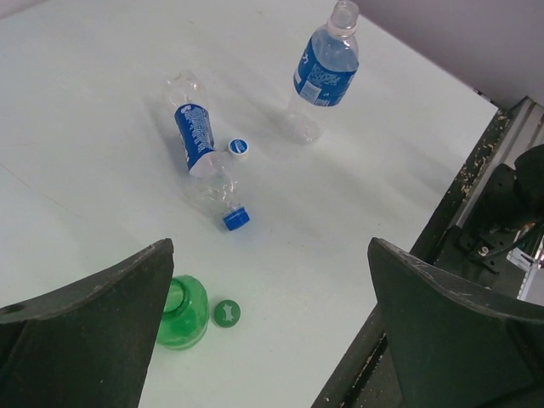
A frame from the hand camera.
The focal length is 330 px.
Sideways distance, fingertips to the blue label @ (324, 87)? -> Estimate: 62 mm to the right.
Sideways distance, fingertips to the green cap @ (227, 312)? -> Estimate: 52 mm to the left.
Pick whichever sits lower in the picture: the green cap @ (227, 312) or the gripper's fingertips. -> In the picture, the green cap @ (227, 312) appears lower than the gripper's fingertips.
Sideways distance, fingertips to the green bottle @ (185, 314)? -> Estimate: 66 mm to the left.
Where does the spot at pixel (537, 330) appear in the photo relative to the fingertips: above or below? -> In the photo, the spot at pixel (537, 330) is below the fingertips.
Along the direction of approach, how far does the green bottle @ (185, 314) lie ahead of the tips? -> Approx. 15 mm.
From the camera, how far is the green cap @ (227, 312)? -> 377 mm, roughly.
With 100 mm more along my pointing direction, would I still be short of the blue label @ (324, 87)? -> yes
